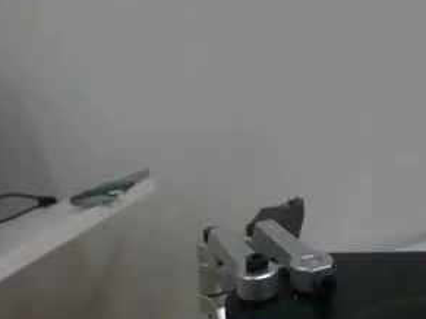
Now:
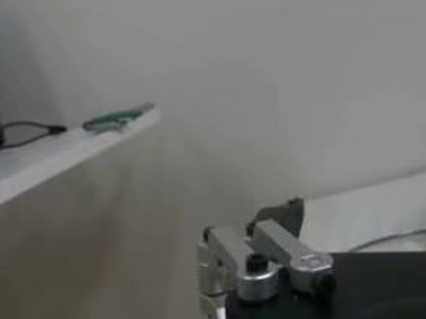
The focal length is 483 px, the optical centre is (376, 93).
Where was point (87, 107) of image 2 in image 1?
[80, 174]
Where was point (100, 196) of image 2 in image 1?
[92, 269]
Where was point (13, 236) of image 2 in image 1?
out of view
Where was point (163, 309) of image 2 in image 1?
out of view
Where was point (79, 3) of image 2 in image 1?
[75, 68]
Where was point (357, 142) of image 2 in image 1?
[363, 206]
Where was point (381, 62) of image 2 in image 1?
[385, 121]
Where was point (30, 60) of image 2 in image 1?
[23, 127]
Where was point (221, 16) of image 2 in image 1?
[220, 78]
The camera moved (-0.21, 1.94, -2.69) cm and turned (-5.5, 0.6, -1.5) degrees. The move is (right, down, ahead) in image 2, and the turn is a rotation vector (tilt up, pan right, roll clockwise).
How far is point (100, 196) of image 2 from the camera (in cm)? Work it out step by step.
Same point in image 1: (92, 269)
Lens distortion: small
Corrected for the turn = (92, 269) rotated by (5.5, -0.6, 1.5) degrees = (90, 212)
Parallax in y = 212 - 196 = 16 px
Pixels from centre = 212 - 93 = 119 px
Depth = (focal length * move down - pixels from centre * move ahead) / parallax = (483 * 1.94 - 119 * (-2.69)) / 16 = (937.02 - (-320.11)) / 16 = 1257.13 / 16 = 78.6 cm
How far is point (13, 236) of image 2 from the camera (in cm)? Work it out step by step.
Same point in image 1: out of view, so can't triangulate
Depth ~ 82.0 cm
